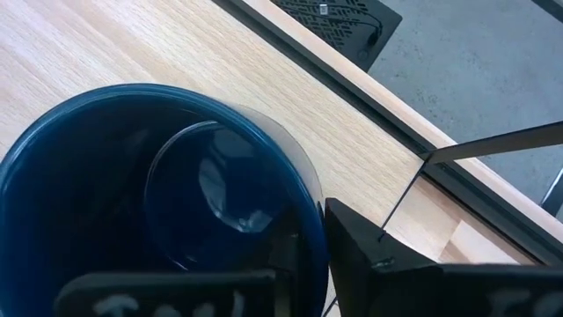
Operator: Should you shift left or right to be lined up with the dark blue mug?
Robot: left
Operator: Distance the end effector must still advance to come level with the dark blue mug?
Robot: 4.8cm
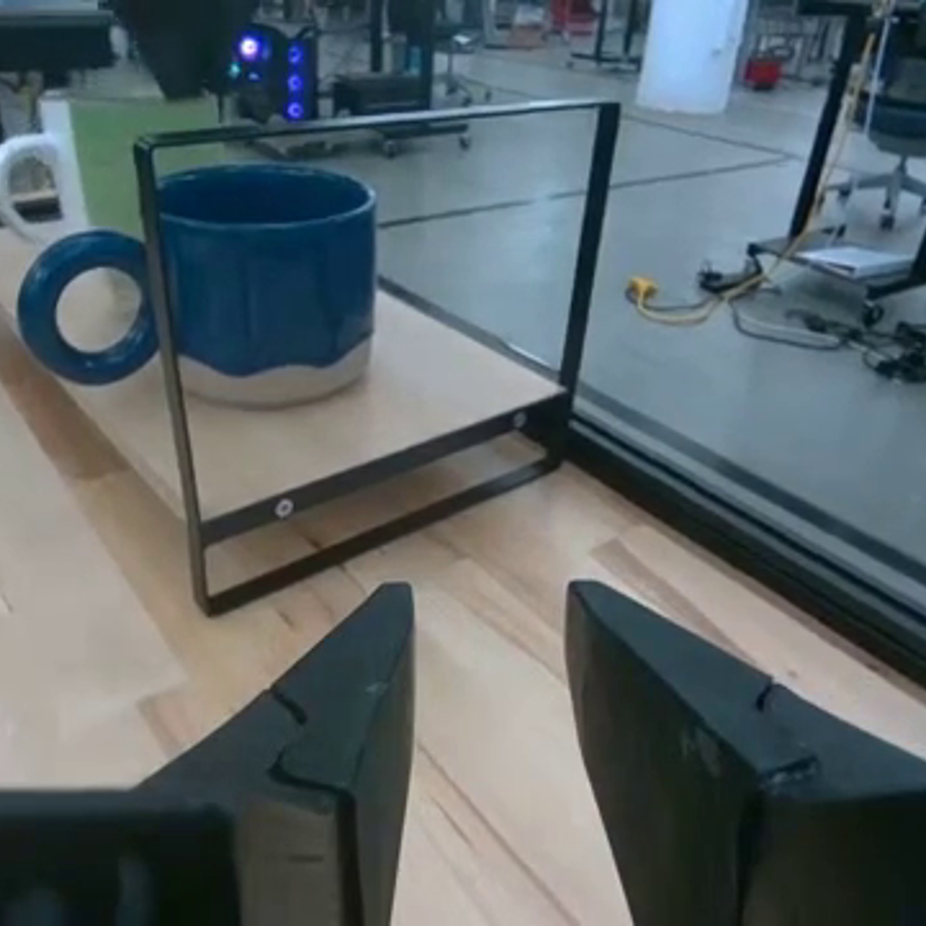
Operator: Should you shift left or right to be lined up with the blue mug?
Robot: left
Operator: Distance the end effector must still advance to come level with the blue mug?
Robot: 26.7cm
